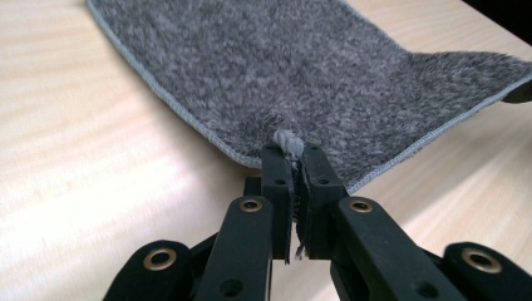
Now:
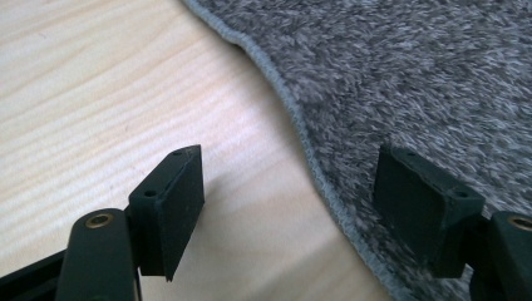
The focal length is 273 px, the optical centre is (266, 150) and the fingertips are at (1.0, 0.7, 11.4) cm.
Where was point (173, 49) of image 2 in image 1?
[124, 118]
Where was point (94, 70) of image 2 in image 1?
[44, 127]
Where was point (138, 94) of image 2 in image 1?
[85, 156]
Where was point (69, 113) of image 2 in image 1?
[11, 168]
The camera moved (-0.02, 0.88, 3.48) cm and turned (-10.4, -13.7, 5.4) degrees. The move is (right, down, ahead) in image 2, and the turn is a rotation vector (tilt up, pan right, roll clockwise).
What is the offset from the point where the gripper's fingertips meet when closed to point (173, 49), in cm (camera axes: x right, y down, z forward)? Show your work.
Match in image 1: (124, 118)
Lens distortion: small
Corrected for the turn = (124, 118) rotated by (10.4, 13.7, -5.4) degrees = (192, 81)
Disparity in y = 81 - 49 = 32 px
Pixels from centre = 81 - 150 = -69 px
Depth = (focal length · move down - pixels from centre · move ahead) / disparity = (273 · 0.88 - (-69) · 3.48) / 32 = (240.24 - (-240.12)) / 32 = 480.36 / 32 = 15.0 cm
Right of the camera = (x - centre x) · depth / focal length = (173 - 266) · 15.0 / 273 = -5.1 cm
Down from the camera = (y - centre y) · depth / focal length = (49 - 150) · 15.0 / 273 = -5.5 cm
Offset = (right, down, depth) - fingertips = (-5.1, -5.5, 15.0) - (1.0, 0.7, 11.4) = (-6.1, -6.2, 3.6) cm
Between the fingers? no
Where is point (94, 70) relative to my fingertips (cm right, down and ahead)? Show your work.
Match in image 1: (44, 127)
Lens distortion: small
Corrected for the turn = (44, 127) rotated by (10.4, 13.7, -5.4) degrees = (130, 99)
Disparity in x = 130 - 94 = 36 px
Pixels from centre = 130 - 266 = -136 px
Depth = (focal length · move right - pixels from centre · move ahead) / disparity = (273 · (-0.02) - (-136) · 3.48) / 36 = (-5.46 - (-473.28)) / 36 = 467.82 / 36 = 13.0 cm
Right of the camera = (x - centre x) · depth / focal length = (94 - 266) · 13.0 / 273 = -8.2 cm
Down from the camera = (y - centre y) · depth / focal length = (70 - 150) · 13.0 / 273 = -3.8 cm
Offset = (right, down, depth) - fingertips = (-8.2, -3.8, 13.0) - (1.0, 0.7, 11.4) = (-9.2, -4.5, 1.6) cm
Between the fingers? no
